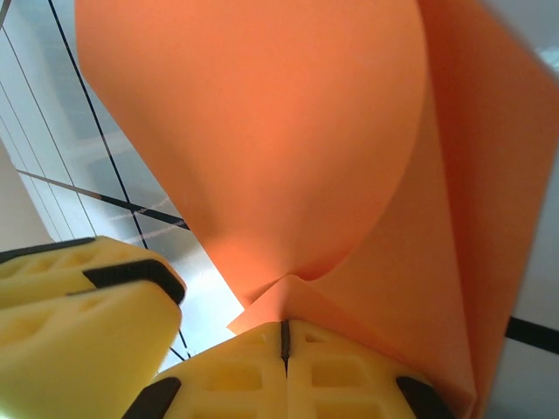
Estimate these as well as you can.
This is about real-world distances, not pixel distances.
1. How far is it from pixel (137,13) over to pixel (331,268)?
Approx. 78 mm
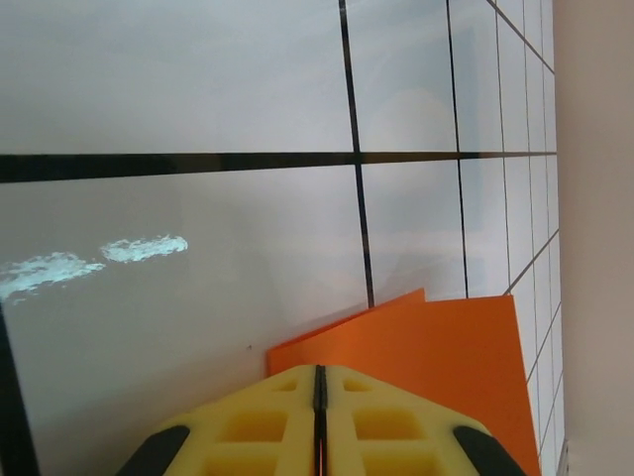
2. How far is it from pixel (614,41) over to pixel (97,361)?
Approx. 641 mm
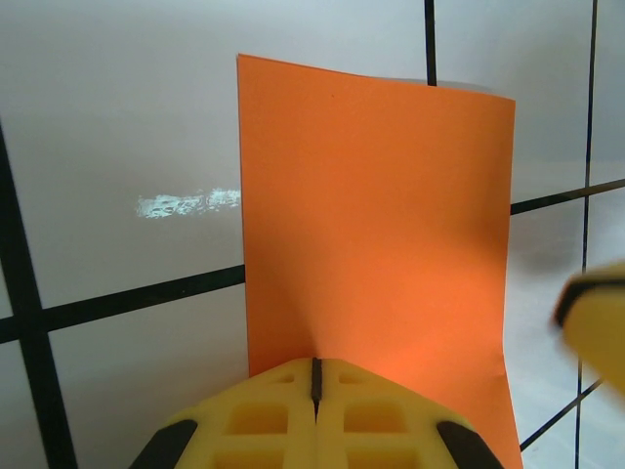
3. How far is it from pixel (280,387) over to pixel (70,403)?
Approx. 37 mm
